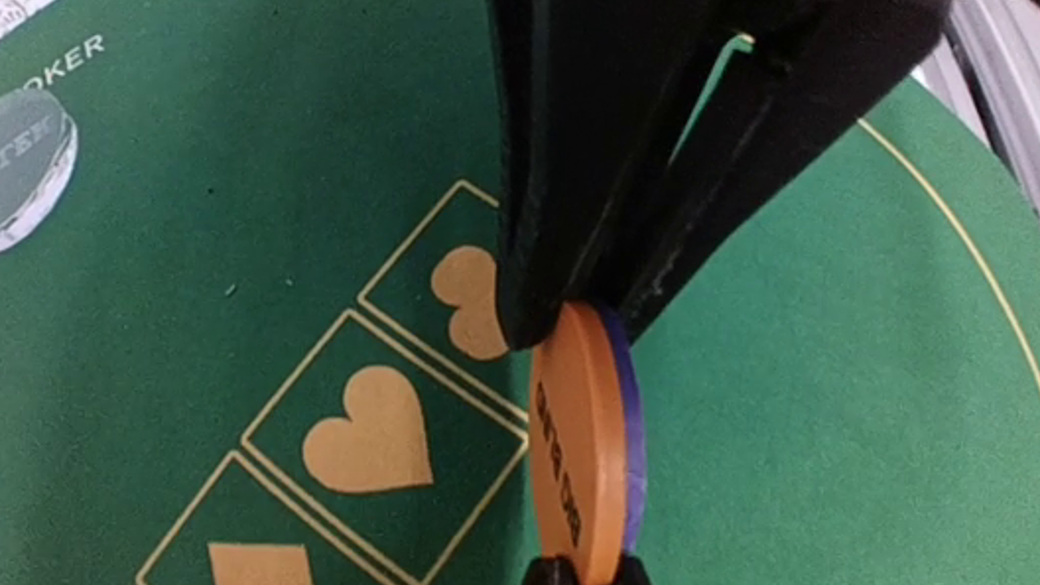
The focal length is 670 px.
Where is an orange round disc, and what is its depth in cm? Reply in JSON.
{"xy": [578, 440], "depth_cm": 9.3}
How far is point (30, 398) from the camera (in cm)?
13.5
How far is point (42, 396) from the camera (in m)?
0.136
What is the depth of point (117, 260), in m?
0.156
